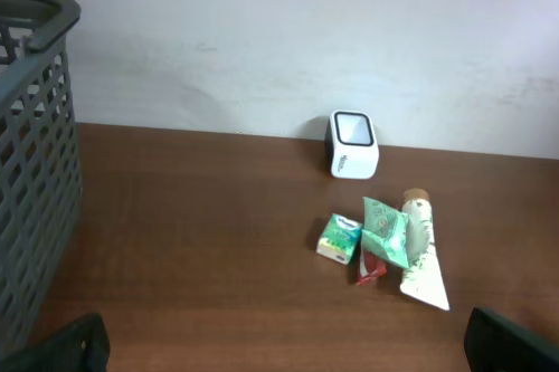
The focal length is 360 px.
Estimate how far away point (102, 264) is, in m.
0.483
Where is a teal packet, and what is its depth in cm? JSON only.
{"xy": [386, 232], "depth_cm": 52.4}
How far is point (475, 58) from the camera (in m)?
0.724
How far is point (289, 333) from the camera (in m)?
0.450
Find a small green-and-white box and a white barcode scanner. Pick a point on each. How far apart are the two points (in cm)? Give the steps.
Small green-and-white box: at (339, 237), depth ≈ 54.7 cm
White barcode scanner: at (353, 142), depth ≈ 69.6 cm
Offset in the image plane ≈ 17.4 cm
Depth offset = 69.6 - 54.7 = 14.9 cm
Distance = √(offset in the image plane² + depth offset²) = √(17.4² + 14.9²) = 22.9 cm
